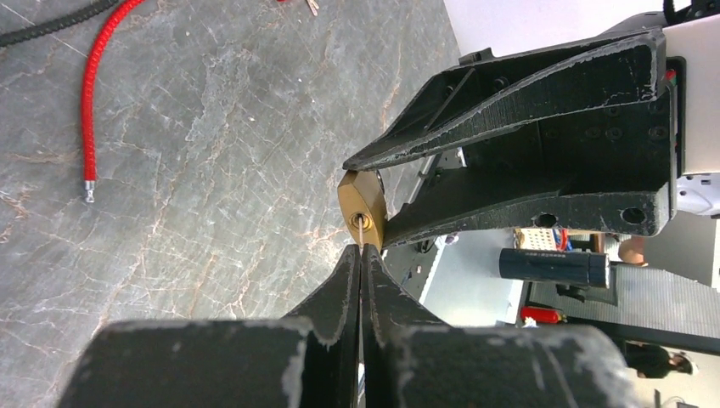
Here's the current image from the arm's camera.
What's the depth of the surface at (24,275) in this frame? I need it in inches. 7.5 in
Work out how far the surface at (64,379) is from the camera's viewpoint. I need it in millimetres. 204 mm
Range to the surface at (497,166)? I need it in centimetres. 19.9 cm
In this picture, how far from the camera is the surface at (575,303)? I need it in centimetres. 392.3 cm
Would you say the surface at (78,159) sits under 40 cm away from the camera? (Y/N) Y
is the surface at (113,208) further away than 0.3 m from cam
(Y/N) N
